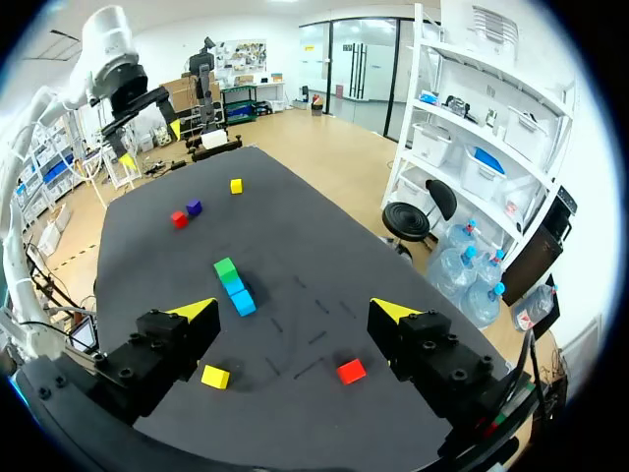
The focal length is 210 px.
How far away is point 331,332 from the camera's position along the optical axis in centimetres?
31.2

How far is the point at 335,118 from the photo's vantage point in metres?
3.652

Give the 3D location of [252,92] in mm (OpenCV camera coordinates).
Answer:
(-1003, -2769, 3477)

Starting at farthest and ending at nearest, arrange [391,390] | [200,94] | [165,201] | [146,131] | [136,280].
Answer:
1. [146,131]
2. [200,94]
3. [165,201]
4. [136,280]
5. [391,390]

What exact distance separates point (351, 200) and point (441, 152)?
904mm

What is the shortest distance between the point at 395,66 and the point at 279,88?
8.178 feet

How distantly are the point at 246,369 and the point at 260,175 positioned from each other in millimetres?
557

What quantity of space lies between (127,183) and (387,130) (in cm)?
402.0

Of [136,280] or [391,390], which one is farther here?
[136,280]

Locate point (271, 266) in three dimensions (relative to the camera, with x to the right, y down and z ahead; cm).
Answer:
(-5.9, 7.5, 40.7)

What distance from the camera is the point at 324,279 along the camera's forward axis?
1.274 ft

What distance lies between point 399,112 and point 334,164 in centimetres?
163.0

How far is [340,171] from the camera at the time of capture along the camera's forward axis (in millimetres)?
2136

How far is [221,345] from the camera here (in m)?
0.286

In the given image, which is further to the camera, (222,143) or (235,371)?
(222,143)

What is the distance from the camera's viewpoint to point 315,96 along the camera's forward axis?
351.8 cm

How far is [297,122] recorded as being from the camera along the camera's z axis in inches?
132.91

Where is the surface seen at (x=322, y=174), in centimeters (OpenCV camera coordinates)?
(21.9, -56.3, 208.3)

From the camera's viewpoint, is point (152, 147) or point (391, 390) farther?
point (152, 147)

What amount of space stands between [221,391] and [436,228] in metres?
1.561

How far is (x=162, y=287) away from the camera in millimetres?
352

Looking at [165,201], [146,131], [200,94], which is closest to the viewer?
[165,201]

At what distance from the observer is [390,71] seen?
2.247 meters
